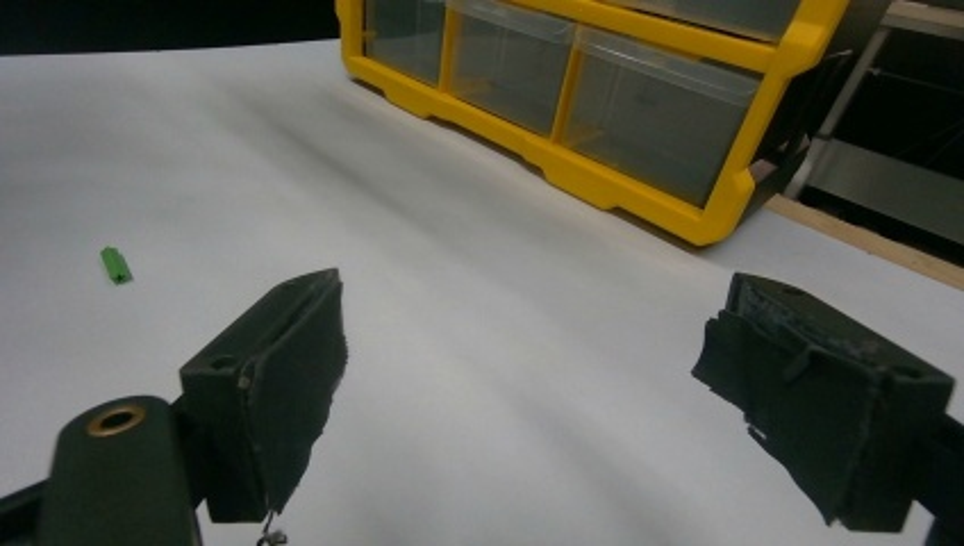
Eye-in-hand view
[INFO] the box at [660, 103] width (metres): 0.105
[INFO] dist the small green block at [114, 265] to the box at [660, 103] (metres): 0.304
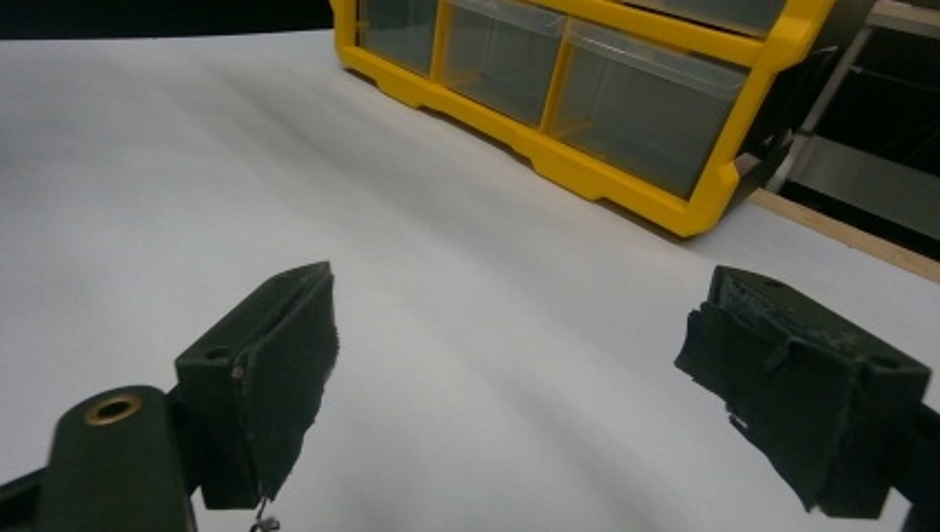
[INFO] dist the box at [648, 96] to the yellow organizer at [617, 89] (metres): 0.021
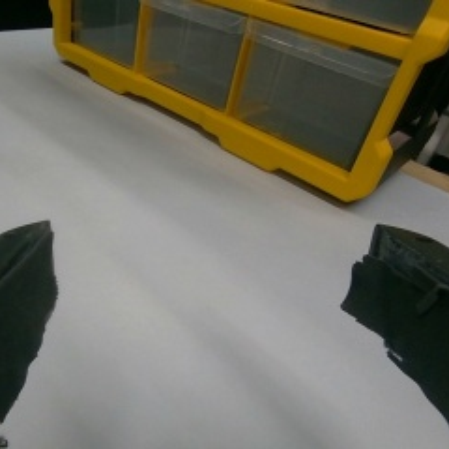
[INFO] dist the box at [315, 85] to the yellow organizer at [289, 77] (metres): 0.022
